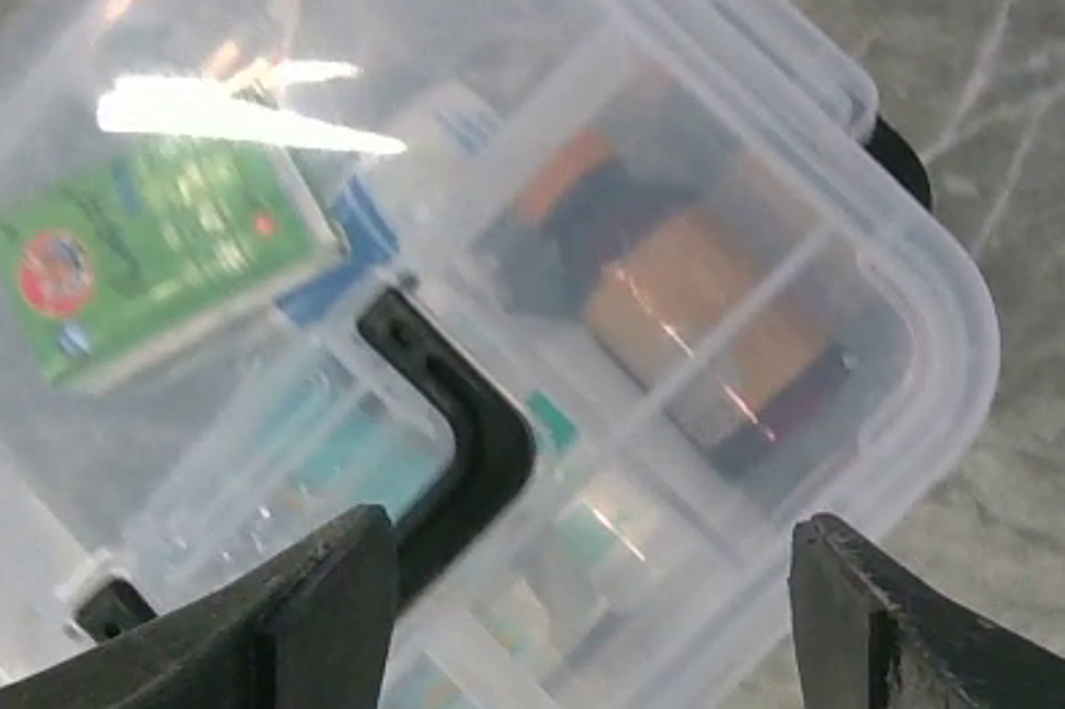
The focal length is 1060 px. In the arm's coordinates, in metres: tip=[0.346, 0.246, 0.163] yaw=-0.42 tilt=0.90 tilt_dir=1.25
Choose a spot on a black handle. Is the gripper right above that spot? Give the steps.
Black handle: pixel (467, 438)
Going straight down, the gripper lands at: (632, 509)
Offset right in the picture ~ -0.026 m
Offset up in the picture ~ 0.011 m
Picture right, in the arm's axes = (cos(yaw), sin(yaw)) = (cos(-0.42), sin(-0.42)) = (0.913, -0.408)
Picture up, in the arm's axes = (-sin(yaw), cos(yaw)) = (0.408, 0.913)
Move = offset right * picture right + offset up * picture up = -0.026 * (0.913, -0.408) + 0.011 * (0.408, 0.913) = (-0.019, 0.021) m
Goal = tip + move = (0.346, 0.246) + (-0.019, 0.021) = (0.327, 0.267) m
Distance to move = sqrt((-0.019)**2 + 0.021**2) = 0.028 m
Lined up (within 0.02 m)? 0.028 >= 0.02, so no
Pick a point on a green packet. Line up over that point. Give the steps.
Green packet: pixel (157, 252)
Going straight down, the gripper lands at: (632, 509)
Offset right in the picture ~ -0.084 m
Offset up in the picture ~ 0.044 m
Picture right, in the arm's axes = (cos(yaw), sin(yaw)) = (cos(-0.42), sin(-0.42)) = (0.913, -0.408)
Picture up, in the arm's axes = (-sin(yaw), cos(yaw)) = (0.408, 0.913)
Move = offset right * picture right + offset up * picture up = -0.084 * (0.913, -0.408) + 0.044 * (0.408, 0.913) = (-0.059, 0.074) m
Goal = tip + move = (0.346, 0.246) + (-0.059, 0.074) = (0.287, 0.320) m
Distance to move = sqrt((-0.059)**2 + 0.074**2) = 0.095 m
Lined up to begin with (within 0.02 m)? 0.095 >= 0.02, so no
